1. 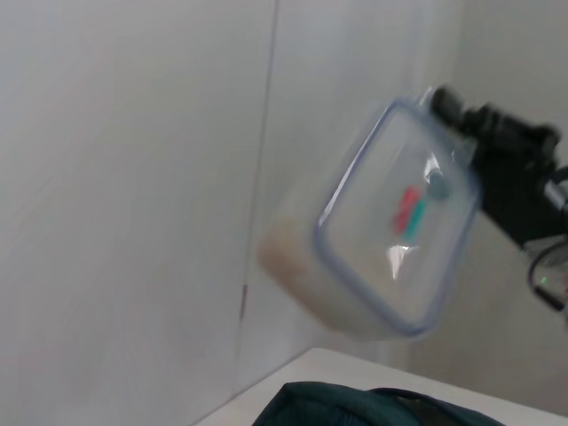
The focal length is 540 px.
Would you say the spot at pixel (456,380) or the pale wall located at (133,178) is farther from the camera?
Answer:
the spot at pixel (456,380)
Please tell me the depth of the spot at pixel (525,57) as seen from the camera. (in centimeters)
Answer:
approx. 151.0 centimeters
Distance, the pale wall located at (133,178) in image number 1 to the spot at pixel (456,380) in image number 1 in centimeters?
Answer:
approx. 144.9 centimeters
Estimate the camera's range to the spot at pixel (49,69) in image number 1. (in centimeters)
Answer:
approx. 35.3 centimeters
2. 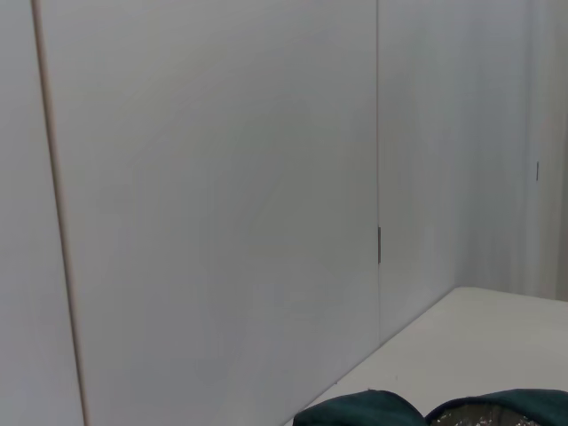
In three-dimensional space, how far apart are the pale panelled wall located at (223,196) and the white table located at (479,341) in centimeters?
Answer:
approx. 42.9 centimeters
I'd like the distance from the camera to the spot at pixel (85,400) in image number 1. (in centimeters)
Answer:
approx. 43.7 centimeters
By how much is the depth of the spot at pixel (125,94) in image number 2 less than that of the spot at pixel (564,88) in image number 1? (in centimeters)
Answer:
115.0 centimeters
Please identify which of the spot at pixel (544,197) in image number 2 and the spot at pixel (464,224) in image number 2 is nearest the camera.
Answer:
the spot at pixel (464,224) in image number 2
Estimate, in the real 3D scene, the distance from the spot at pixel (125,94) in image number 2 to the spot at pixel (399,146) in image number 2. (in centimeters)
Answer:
approx. 38.4 centimeters
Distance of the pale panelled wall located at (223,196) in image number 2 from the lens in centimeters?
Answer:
approx. 39.6 centimeters
